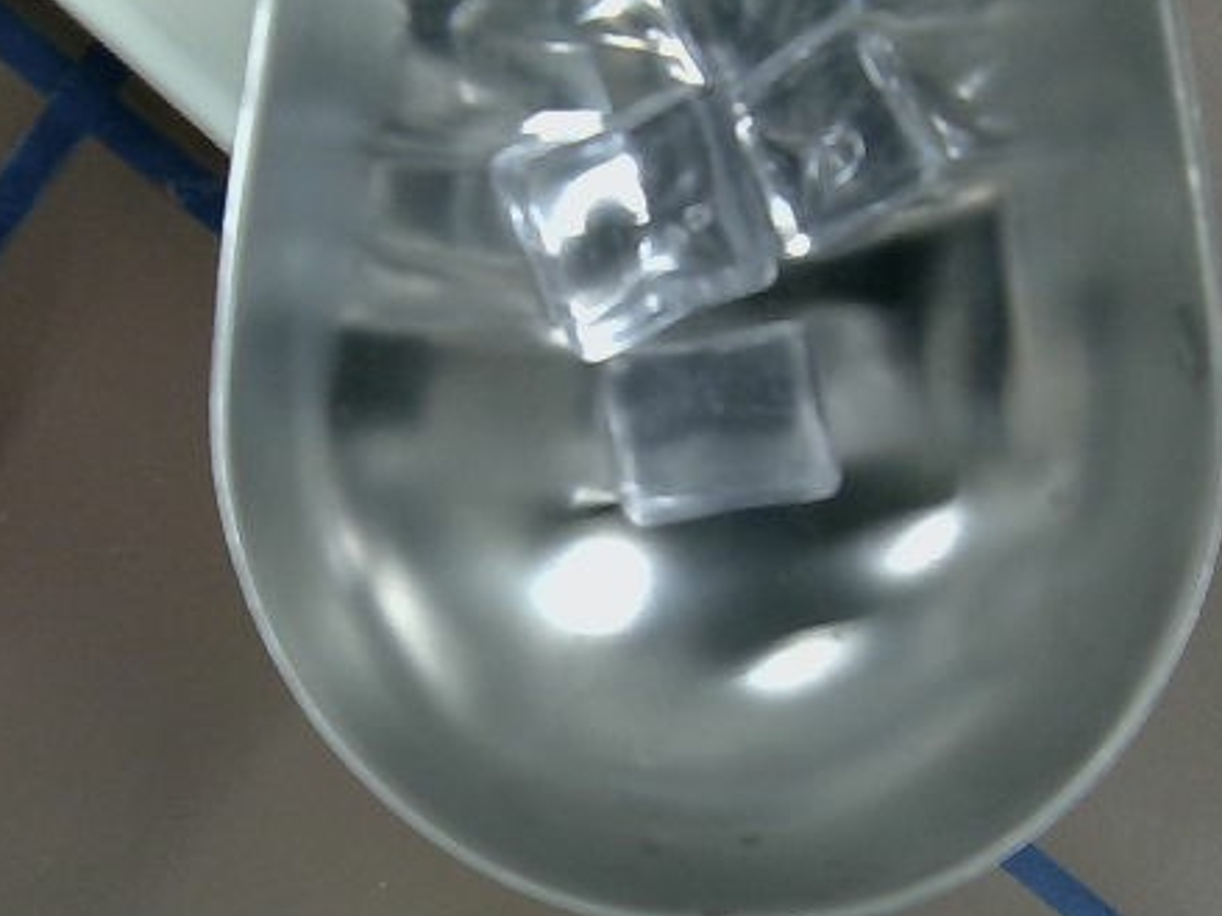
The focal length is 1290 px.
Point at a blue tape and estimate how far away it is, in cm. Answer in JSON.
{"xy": [1042, 878], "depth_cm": 33.7}
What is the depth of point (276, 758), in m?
0.315
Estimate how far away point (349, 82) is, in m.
0.143
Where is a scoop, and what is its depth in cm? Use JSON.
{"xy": [744, 728], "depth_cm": 13.6}
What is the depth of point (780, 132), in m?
0.146
